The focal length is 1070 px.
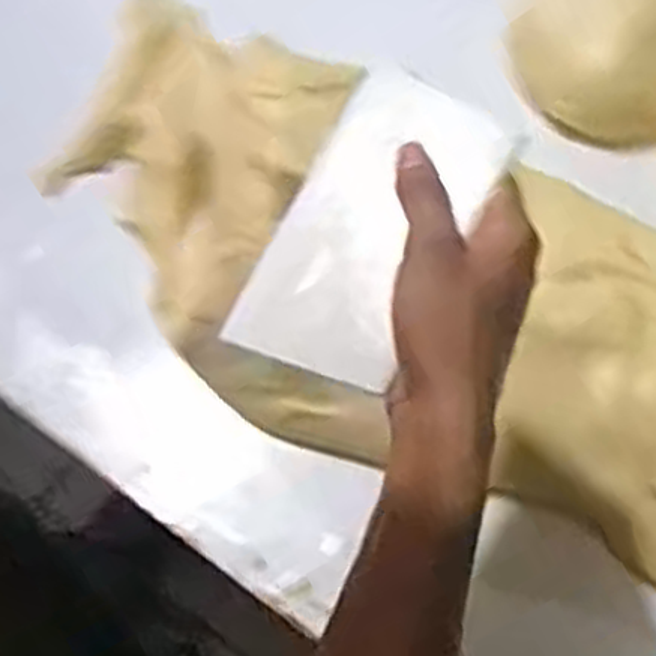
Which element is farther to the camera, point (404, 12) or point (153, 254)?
point (404, 12)

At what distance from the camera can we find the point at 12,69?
1.21 metres

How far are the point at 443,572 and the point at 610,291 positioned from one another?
34.8cm

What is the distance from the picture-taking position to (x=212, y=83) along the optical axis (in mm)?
852

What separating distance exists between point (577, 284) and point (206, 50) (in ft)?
1.14

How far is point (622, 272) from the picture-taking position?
0.73 meters

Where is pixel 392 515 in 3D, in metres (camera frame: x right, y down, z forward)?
(0.028, 0.080, 0.452)

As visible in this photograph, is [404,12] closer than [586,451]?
No

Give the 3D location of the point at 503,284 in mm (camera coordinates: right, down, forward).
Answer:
(78, -19, 472)

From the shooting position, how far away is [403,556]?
17.55 inches

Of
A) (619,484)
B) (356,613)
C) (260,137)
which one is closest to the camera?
(356,613)

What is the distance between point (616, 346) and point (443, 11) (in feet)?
1.56

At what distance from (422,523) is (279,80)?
48.3cm

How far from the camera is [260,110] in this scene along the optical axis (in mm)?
842

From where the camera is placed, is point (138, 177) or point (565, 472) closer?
point (565, 472)

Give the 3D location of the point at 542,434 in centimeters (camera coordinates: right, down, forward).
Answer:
(14.4, 7.2, 70.8)

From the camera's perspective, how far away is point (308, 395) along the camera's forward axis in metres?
0.74

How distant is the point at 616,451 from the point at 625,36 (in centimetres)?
37.6

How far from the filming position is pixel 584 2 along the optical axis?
2.941 ft

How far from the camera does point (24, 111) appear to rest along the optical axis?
4.036 feet

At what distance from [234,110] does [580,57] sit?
296mm

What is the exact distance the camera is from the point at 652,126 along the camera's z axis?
0.88 meters

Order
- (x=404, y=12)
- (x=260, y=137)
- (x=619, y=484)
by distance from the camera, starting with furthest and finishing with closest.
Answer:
(x=404, y=12)
(x=260, y=137)
(x=619, y=484)
